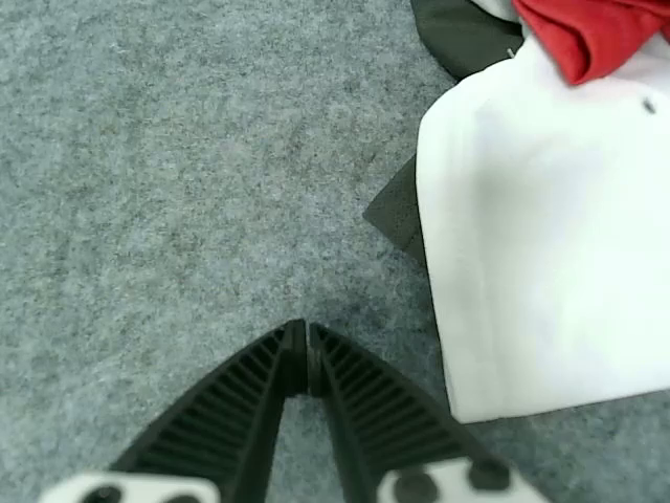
The distance between the lens and the surface at <417, 121> is eighteen centimetres.
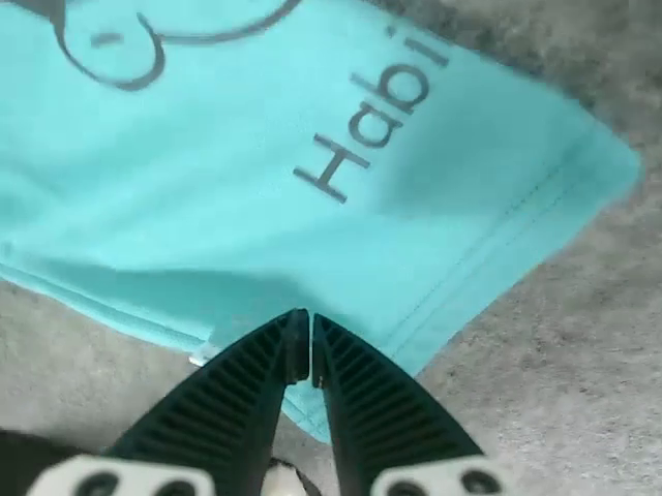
The distance between the lens and the surface at <611, 147> is fourteen centimetres.
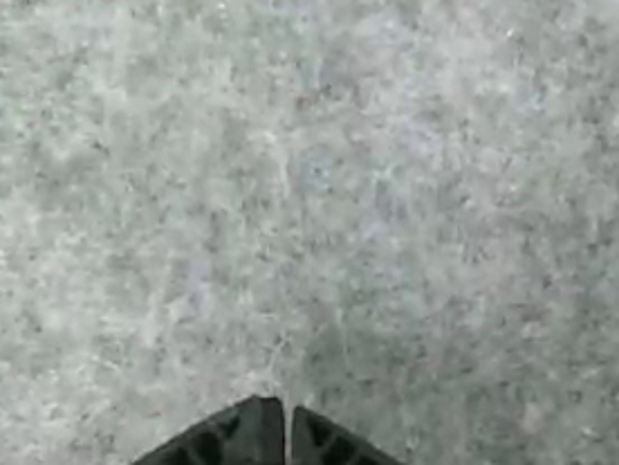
The distance between the lens and the surface at <398, 252> is fourteen centimetres.
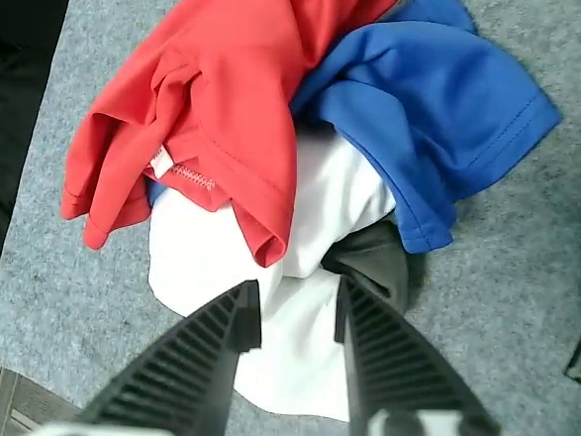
The distance between the lens and the surface at <428, 70> is twenty-five centimetres.
